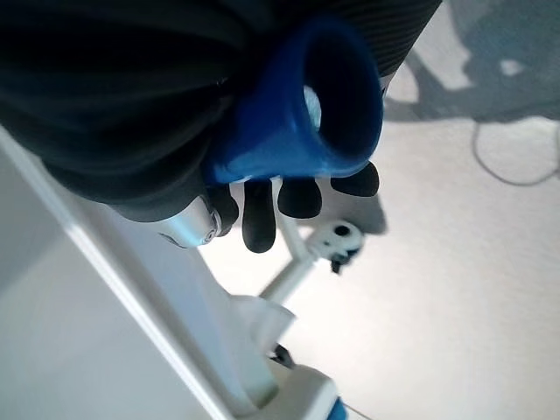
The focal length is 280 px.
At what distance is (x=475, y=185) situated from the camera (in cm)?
48.0

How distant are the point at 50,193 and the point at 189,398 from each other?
164 mm

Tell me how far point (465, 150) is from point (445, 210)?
0.376ft

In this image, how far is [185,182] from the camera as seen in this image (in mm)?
72

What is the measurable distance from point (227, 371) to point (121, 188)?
21.0 cm

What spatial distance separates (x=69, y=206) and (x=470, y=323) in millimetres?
749

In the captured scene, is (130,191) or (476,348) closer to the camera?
(130,191)

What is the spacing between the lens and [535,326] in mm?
528

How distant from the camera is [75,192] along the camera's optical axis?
65 millimetres

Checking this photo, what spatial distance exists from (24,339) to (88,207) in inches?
2.77

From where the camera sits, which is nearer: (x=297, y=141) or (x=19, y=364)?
(x=297, y=141)

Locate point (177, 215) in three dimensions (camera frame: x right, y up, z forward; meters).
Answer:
(-0.027, 0.002, 0.084)

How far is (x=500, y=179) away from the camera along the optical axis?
0.455 meters

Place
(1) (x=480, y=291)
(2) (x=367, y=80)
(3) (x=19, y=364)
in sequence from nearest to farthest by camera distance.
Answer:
1. (2) (x=367, y=80)
2. (3) (x=19, y=364)
3. (1) (x=480, y=291)

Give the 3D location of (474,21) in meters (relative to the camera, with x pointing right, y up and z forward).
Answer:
(0.296, 0.286, 0.387)

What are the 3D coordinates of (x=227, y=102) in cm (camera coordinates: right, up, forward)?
(-0.9, 2.9, 6.7)

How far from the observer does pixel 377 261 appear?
66.2cm

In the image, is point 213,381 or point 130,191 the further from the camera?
point 213,381

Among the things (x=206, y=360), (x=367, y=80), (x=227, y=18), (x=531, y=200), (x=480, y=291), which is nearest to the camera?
(x=227, y=18)

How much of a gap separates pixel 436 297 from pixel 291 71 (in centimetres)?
70.6

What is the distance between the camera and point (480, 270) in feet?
1.770

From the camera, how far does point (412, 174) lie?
530 mm

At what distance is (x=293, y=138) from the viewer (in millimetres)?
62
